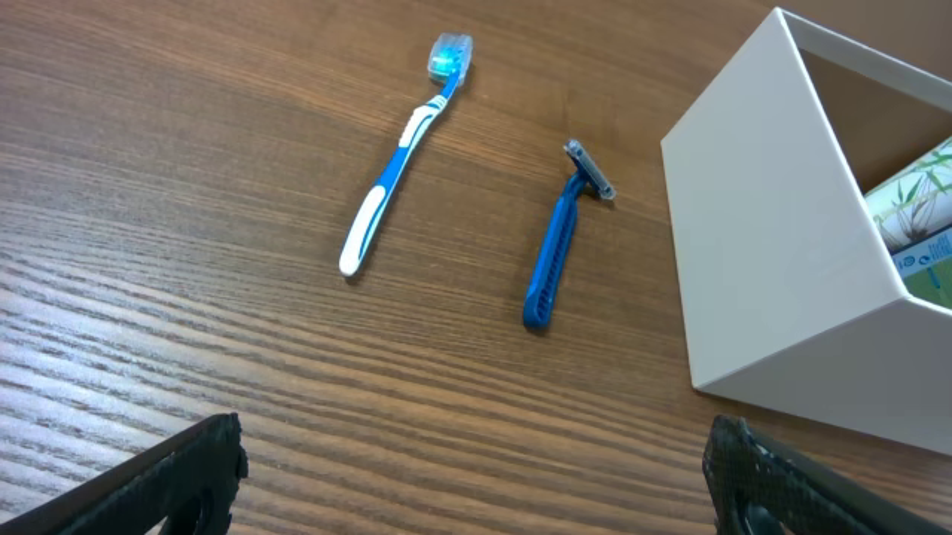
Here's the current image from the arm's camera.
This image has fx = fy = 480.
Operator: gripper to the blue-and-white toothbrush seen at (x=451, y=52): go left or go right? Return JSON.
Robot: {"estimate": "left"}
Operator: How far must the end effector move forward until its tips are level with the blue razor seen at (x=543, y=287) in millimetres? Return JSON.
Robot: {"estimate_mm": 133}
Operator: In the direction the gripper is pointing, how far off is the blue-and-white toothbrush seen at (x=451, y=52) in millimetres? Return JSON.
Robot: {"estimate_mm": 259}
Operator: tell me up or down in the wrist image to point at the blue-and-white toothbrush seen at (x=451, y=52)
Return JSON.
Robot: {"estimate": "up"}
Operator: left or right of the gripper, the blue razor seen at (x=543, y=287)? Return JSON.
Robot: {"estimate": "right"}
